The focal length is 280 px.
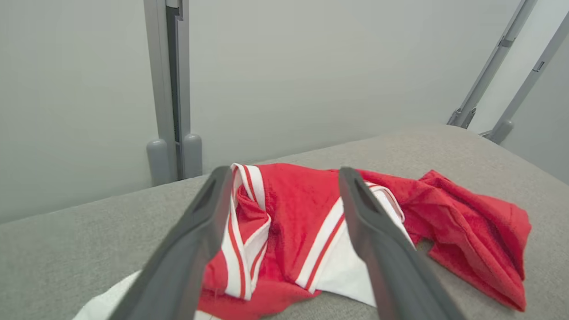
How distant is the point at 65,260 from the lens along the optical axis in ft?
0.782

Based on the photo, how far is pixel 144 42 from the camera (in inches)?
17.81

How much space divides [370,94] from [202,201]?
0.746 m

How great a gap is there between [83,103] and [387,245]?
0.545m

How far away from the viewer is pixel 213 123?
1.989ft

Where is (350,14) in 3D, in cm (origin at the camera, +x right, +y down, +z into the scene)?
(13.9, -30.7, 58.3)

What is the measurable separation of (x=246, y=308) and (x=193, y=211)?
0.524ft

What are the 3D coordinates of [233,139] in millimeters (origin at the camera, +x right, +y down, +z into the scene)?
(-119, -48, 656)

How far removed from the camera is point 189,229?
0.078 m

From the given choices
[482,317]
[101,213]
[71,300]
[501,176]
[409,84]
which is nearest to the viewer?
[71,300]

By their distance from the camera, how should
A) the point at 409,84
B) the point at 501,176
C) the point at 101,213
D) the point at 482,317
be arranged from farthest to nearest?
the point at 409,84, the point at 501,176, the point at 101,213, the point at 482,317

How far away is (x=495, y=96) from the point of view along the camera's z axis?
0.969 m

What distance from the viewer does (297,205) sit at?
0.265 metres

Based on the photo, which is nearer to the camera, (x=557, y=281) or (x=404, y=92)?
(x=557, y=281)

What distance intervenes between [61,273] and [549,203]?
25.53 inches

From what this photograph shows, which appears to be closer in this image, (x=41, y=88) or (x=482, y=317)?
(x=482, y=317)

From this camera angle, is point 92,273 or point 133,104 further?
point 133,104

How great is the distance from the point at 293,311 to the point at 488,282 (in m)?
0.199

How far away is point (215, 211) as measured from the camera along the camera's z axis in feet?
0.277

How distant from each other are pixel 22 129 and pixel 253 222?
45.3 cm

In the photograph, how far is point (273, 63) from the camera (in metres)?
0.579

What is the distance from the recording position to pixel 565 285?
29.9 centimetres

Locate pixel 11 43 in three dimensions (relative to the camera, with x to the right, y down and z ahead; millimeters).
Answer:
(-375, -161, 376)
